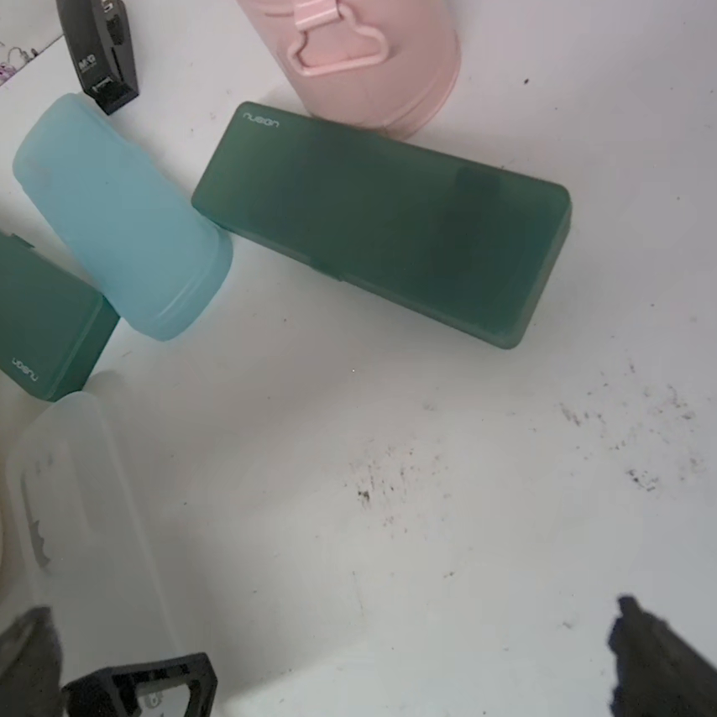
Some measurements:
Please check if the dark green case at 435,229's width goes beyond 4 in. Return a boolean.

False

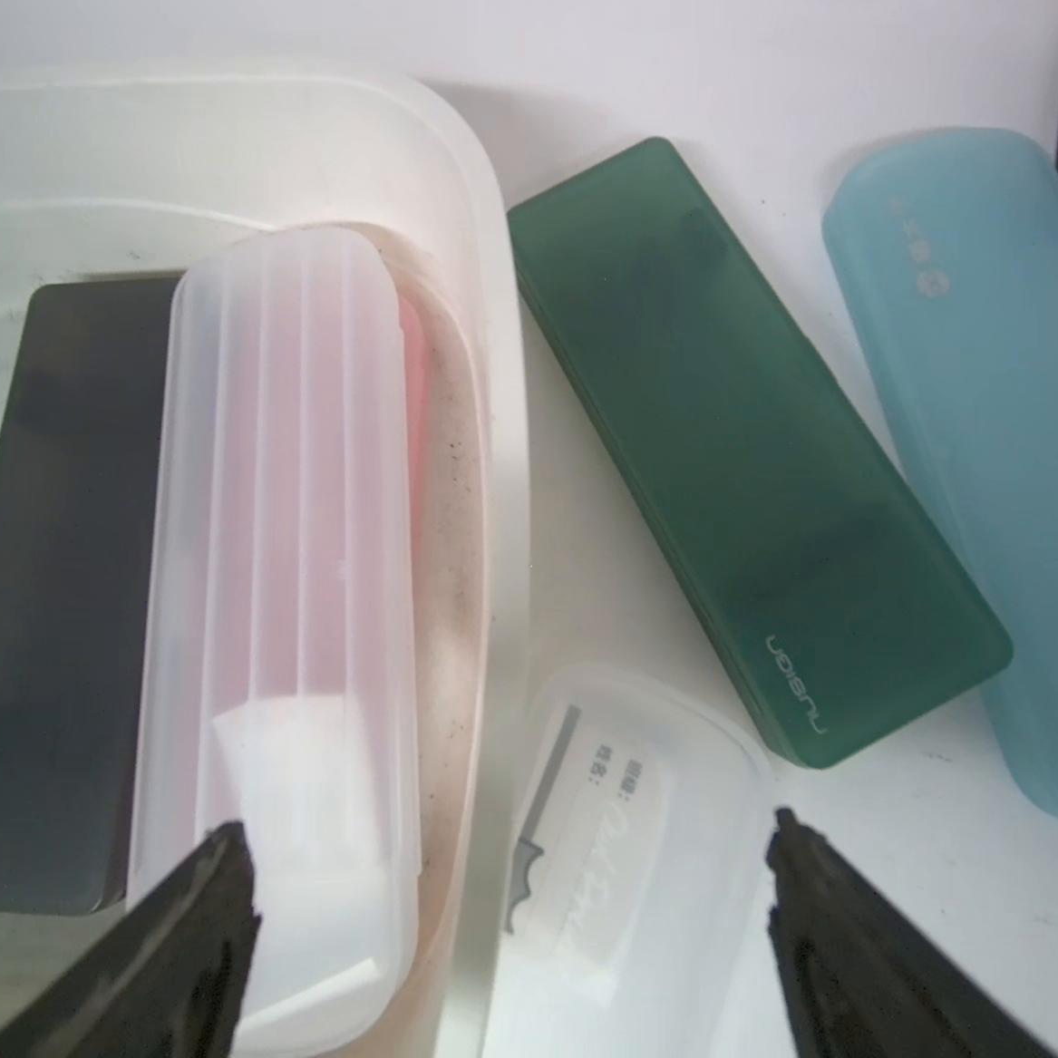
Please check if the teal case at 849,621's width goes beyond 1 in. Return a boolean.

True

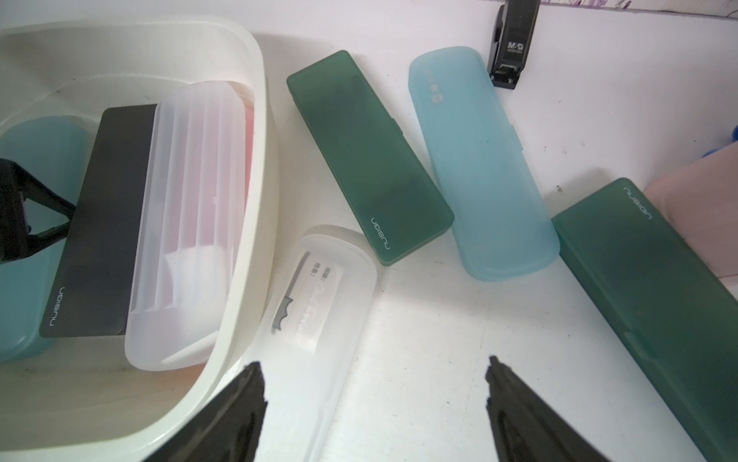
Please check if the light blue case at 506,236's width goes beyond 7.5 in. Return a boolean.

False

